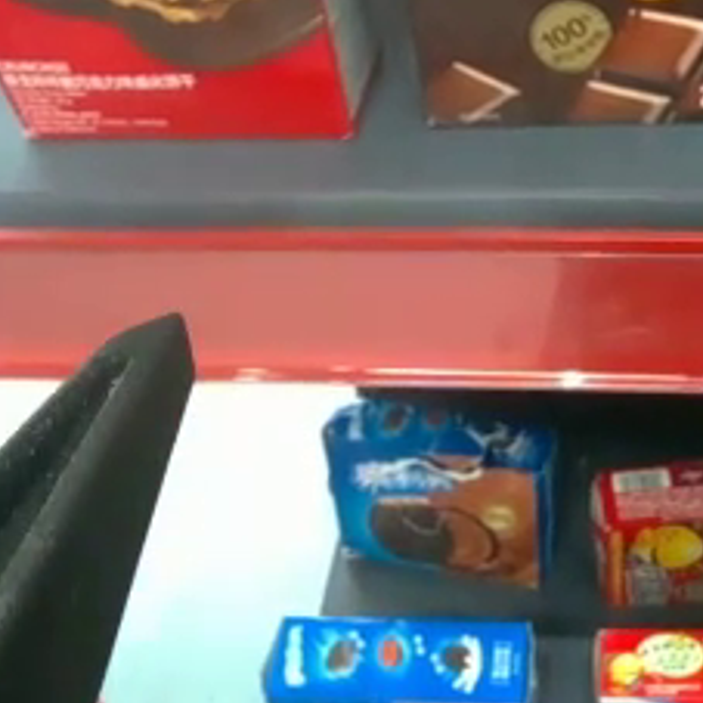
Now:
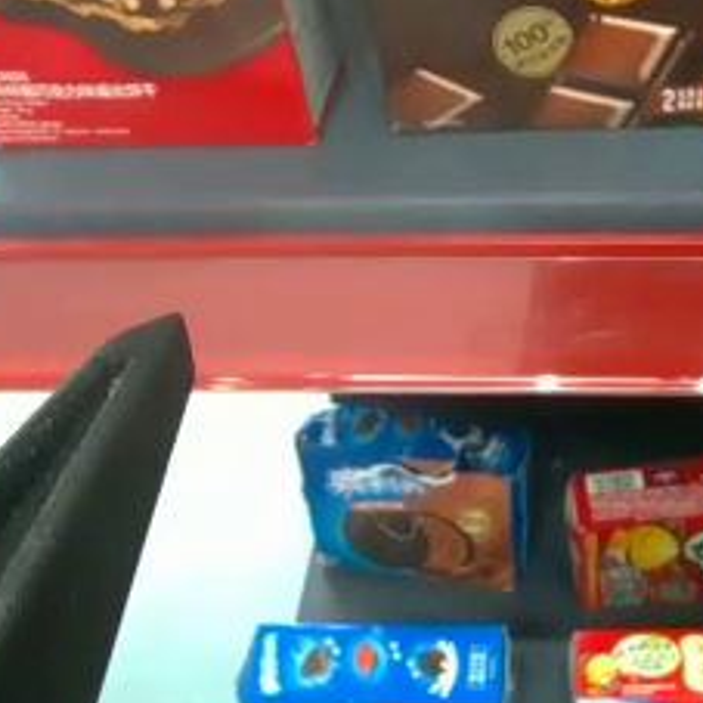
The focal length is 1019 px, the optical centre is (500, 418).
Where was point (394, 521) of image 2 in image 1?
[419, 516]
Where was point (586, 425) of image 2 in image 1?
[614, 423]
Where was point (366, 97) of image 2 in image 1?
[403, 90]
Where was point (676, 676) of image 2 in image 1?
[700, 676]
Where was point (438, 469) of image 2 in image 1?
[464, 464]
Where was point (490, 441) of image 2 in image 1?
[516, 437]
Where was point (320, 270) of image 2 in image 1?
[355, 263]
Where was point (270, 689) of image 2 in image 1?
[295, 680]
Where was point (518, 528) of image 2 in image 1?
[544, 525]
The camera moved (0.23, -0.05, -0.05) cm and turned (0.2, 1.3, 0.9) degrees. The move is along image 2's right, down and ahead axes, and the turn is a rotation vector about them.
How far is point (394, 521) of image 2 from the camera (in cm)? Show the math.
Match in image 1: (419, 516)
Lens distortion: small
With the camera's turn undone = (419, 516) rotated by (-0.2, -1.3, -0.9) degrees = (397, 521)
Parallax in x = 397 - 394 = 3 px, too small to triangulate
Depth by eye ≈ 62.7 cm
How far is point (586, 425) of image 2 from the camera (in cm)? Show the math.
Match in image 1: (614, 423)
Lens distortion: small
With the camera's turn undone = (614, 423) rotated by (-0.2, -1.3, -0.9) degrees = (591, 425)
Parallax in x = 591 - 586 = 5 px, too small to triangulate
Depth by eye ≈ 64.1 cm
